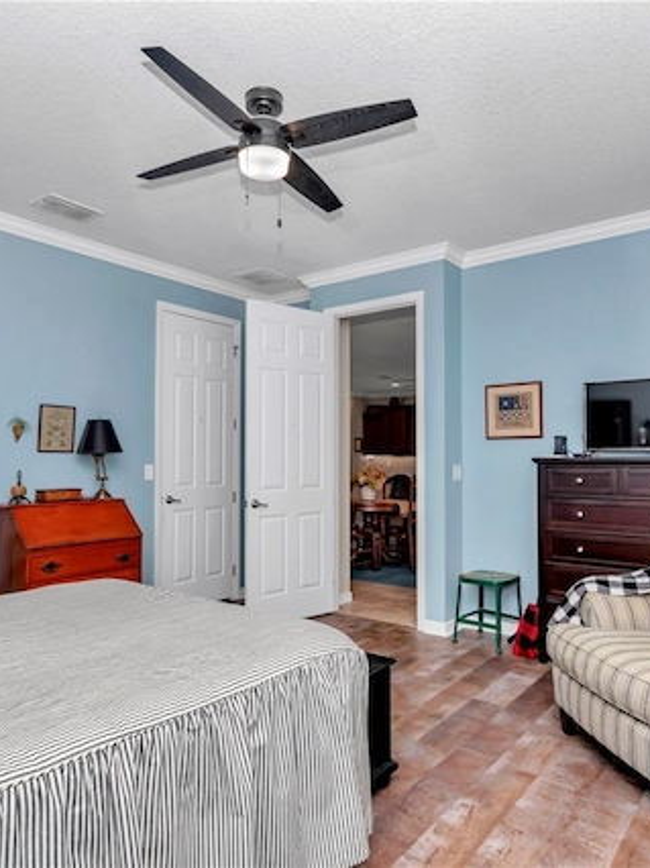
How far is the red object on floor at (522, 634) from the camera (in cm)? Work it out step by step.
Opposite edges: (529, 603), (531, 659)
Physical size ~ 33.4 cm
Apparent size = sqrt((531 - 529)**2 + (659 - 603)**2) = 56 px
Focal length ~ 630 px
Depth = focal length * physical size / apparent size = 630 * 33.4 / 56 = 375.8 cm
